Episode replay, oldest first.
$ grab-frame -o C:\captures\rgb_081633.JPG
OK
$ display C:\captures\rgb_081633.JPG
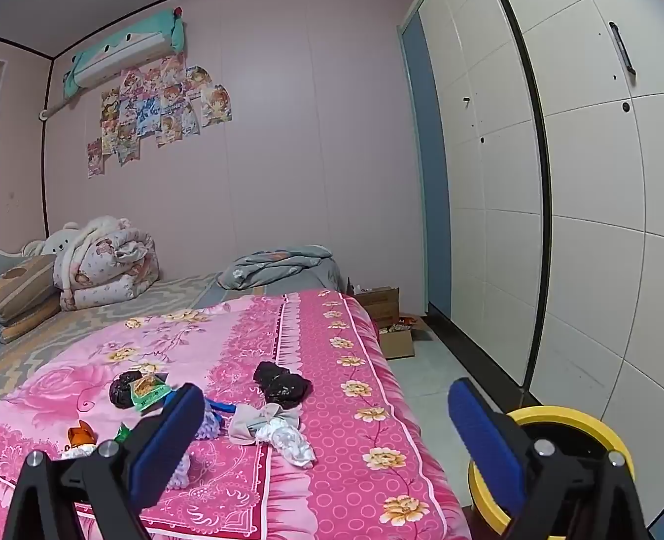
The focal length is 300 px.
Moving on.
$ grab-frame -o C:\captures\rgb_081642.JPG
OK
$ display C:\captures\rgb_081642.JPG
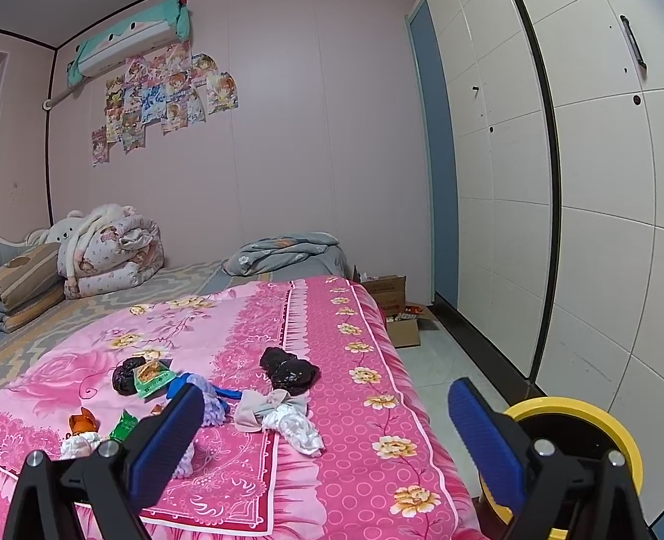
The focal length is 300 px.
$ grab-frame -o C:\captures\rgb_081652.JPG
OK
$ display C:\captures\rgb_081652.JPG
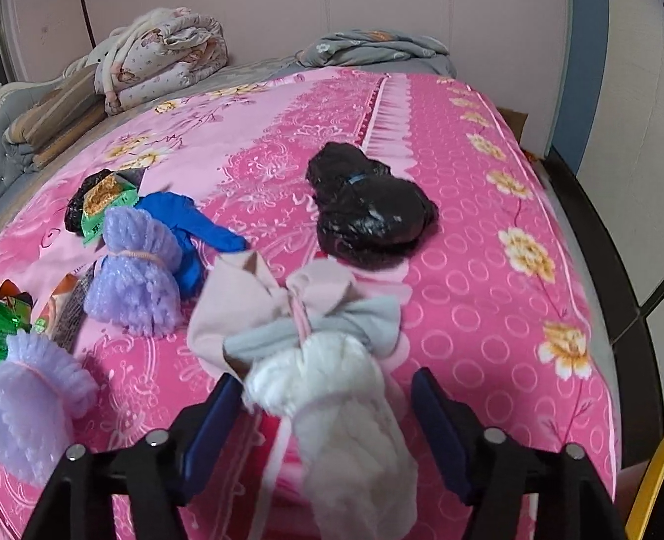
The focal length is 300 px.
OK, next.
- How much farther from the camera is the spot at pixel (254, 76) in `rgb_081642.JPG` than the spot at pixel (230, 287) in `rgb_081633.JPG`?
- 0.26 metres
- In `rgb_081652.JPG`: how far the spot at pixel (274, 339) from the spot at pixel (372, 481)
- Approx. 0.06 metres
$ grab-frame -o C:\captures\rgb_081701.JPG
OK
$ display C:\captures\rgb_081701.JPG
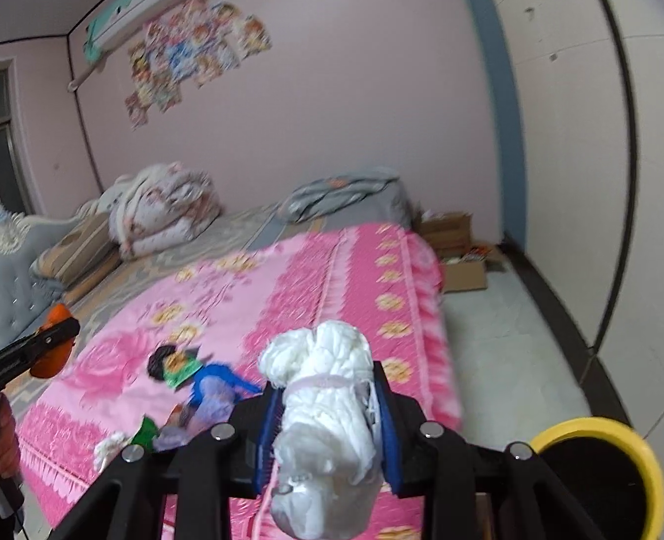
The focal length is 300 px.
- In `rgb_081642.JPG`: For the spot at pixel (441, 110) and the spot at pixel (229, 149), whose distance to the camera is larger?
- The spot at pixel (229, 149)
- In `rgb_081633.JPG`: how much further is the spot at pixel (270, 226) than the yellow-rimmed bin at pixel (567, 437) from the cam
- Approx. 1.55 metres
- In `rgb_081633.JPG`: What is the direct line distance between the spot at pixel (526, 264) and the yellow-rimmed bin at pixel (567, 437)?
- Approx. 0.70 metres
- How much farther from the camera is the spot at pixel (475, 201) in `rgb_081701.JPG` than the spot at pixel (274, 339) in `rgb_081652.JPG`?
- 1.56 metres
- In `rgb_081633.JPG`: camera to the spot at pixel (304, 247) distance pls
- Approx. 1.75 metres
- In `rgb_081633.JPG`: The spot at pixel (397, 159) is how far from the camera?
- Approx. 1.83 metres
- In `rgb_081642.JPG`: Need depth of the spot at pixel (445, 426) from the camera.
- Approx. 1.01 metres
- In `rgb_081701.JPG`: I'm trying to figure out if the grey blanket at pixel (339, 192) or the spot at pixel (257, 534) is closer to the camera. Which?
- The spot at pixel (257, 534)
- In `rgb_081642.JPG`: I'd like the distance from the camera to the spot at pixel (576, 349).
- Approx. 0.66 metres
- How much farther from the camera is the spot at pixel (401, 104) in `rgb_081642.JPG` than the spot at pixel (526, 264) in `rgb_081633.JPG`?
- 0.81 metres
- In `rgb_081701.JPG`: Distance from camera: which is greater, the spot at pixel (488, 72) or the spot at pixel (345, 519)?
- The spot at pixel (488, 72)
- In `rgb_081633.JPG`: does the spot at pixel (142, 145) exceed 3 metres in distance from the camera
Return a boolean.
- False
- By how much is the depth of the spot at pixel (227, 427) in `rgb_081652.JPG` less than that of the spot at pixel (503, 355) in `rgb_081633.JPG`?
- 0.99 metres
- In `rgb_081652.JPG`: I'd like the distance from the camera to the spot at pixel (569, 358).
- Approx. 0.12 metres
